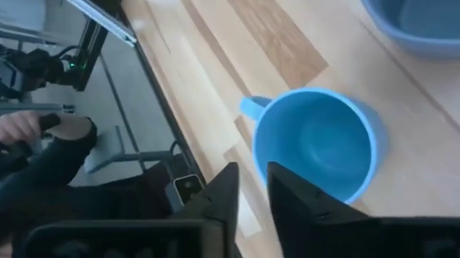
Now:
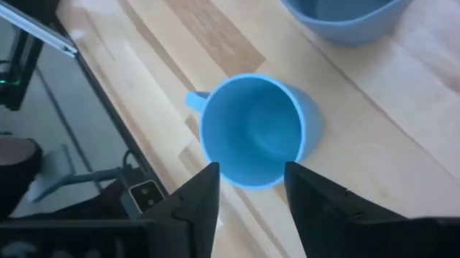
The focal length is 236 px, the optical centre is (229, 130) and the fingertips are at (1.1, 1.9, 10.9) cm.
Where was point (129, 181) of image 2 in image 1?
[173, 172]
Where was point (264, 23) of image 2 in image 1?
[331, 24]
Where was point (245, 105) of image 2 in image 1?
[302, 114]
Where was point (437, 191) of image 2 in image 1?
out of view
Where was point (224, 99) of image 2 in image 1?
[281, 110]
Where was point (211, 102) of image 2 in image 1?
[268, 112]
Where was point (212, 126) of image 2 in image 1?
[266, 135]
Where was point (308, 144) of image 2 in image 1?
[376, 166]
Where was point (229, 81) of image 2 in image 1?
[289, 93]
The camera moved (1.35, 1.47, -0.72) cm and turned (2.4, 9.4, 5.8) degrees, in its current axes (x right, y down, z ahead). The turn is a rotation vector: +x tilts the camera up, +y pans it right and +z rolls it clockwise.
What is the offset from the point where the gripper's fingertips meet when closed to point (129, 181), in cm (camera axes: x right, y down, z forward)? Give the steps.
In image 1: (173, 172)
Lens distortion: small
Without the rotation = (173, 172) rotated by (-2.4, -9.4, -5.8) degrees = (135, 193)
Shift in y = 193 - 181 = 12 px
Pixels from centre = 193 - 130 = 63 px
Depth = (focal length × move down - pixels from centre × move ahead) / shift = (236 × 1.47 - 63 × (-0.72)) / 12 = (346.92 - (-45.36)) / 12 = 392.28 / 12 = 32.7 cm
Right of the camera ≈ -14.0 cm
Down from the camera ≈ 7.2 cm
Offset = (right, down, depth) - fingertips = (-14.0, 7.2, 32.7) - (1.1, 1.9, 10.9) = (-15.1, 5.3, 21.8) cm
Is that point where the fingertips would close? no
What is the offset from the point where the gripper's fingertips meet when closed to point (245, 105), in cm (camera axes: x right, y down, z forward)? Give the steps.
In image 1: (302, 114)
Lens distortion: small
Without the rotation = (302, 114) rotated by (-2.4, -9.4, -5.8) degrees = (260, 119)
Shift in x = 260 - 245 = 15 px
Pixels from centre = 260 - 229 = 31 px
Depth = (focal length × move right - pixels from centre × move ahead) / shift = (236 × 1.35 - 31 × (-0.72)) / 15 = (318.6 - (-22.32)) / 15 = 340.92 / 15 = 22.7 cm
Right of the camera = (x - centre x) × depth / focal length = (245 - 229) × 22.7 / 236 = 1.5 cm
Down from the camera = (y - centre y) × depth / focal length = (105 - 130) × 22.7 / 236 = -2.4 cm
Offset = (right, down, depth) - fingertips = (1.5, -2.4, 22.7) - (1.1, 1.9, 10.9) = (0.4, -4.3, 11.8) cm
Is that point where the fingertips would close? no
